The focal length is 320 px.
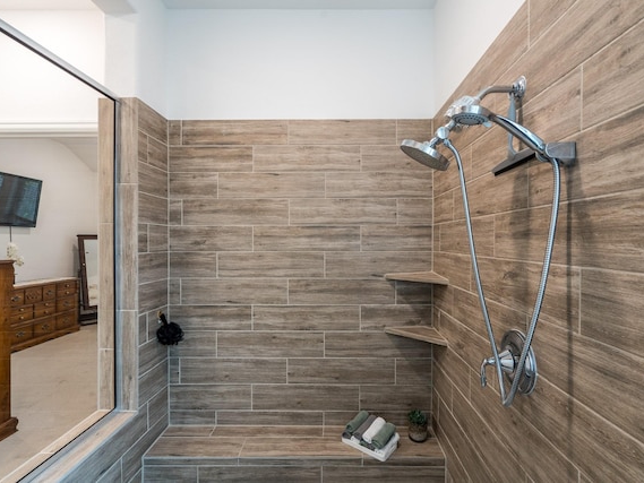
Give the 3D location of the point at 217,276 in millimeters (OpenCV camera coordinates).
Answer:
(-581, 198, 1801)

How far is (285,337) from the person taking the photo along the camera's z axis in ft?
5.87

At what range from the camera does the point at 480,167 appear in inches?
46.2

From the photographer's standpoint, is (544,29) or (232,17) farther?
(232,17)

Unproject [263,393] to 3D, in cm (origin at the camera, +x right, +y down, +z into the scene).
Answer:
(-33, 85, 179)

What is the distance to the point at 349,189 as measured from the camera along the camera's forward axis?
5.85 ft

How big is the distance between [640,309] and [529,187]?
1.38ft

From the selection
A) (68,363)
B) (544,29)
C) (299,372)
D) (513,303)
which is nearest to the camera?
(544,29)

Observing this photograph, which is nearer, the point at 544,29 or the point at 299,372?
the point at 544,29

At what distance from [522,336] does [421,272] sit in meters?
0.89

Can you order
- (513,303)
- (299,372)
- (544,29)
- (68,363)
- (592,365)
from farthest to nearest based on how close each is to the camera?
1. (299,372)
2. (68,363)
3. (513,303)
4. (544,29)
5. (592,365)

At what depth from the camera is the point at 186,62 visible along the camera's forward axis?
181 centimetres

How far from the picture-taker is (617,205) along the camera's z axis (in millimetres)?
597

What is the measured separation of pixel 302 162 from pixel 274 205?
29 cm

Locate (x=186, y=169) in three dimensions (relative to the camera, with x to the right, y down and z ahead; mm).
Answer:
(-761, -407, 1813)

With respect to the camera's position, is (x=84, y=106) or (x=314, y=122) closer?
(x=84, y=106)

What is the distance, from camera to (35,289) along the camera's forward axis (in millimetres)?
1152

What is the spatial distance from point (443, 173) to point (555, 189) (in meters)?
0.97

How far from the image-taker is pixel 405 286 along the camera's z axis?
70.2 inches

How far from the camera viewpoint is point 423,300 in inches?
70.1

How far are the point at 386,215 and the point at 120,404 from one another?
5.24 feet

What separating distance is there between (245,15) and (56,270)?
1.59 meters

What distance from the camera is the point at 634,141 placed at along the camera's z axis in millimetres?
559
